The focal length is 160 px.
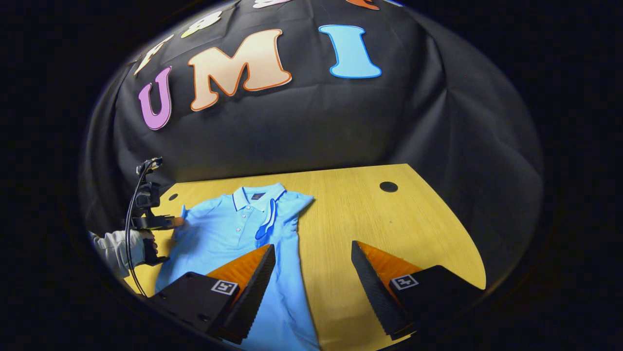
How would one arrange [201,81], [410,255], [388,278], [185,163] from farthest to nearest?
[185,163], [201,81], [410,255], [388,278]

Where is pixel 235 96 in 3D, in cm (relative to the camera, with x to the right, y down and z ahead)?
(-24.1, -29.8, 38.3)

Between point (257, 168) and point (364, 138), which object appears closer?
point (364, 138)

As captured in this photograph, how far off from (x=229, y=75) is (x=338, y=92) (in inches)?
14.09

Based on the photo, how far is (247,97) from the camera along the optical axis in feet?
1.285

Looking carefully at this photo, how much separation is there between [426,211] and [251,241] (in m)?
0.422

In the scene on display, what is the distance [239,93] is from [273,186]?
0.363 m

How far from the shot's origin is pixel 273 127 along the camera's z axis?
459 millimetres

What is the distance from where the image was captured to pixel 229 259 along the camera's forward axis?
0.254 m

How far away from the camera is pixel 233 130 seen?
17.84 inches

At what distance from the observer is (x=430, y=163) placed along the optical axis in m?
0.556

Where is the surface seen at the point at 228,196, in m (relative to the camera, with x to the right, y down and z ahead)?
(-0.277, 0.065, 0.459)

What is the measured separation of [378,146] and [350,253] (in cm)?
42.5

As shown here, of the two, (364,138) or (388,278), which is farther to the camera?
(364,138)

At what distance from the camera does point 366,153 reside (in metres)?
0.529

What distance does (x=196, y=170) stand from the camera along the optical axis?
0.541m

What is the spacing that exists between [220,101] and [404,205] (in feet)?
2.112

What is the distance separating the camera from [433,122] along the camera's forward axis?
0.463m

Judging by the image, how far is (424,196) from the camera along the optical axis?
0.348 m

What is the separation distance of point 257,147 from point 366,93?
418 mm

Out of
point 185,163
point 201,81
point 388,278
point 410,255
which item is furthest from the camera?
point 185,163

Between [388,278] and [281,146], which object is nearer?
[388,278]

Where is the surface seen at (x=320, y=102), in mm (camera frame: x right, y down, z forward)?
(27, -264, 420)
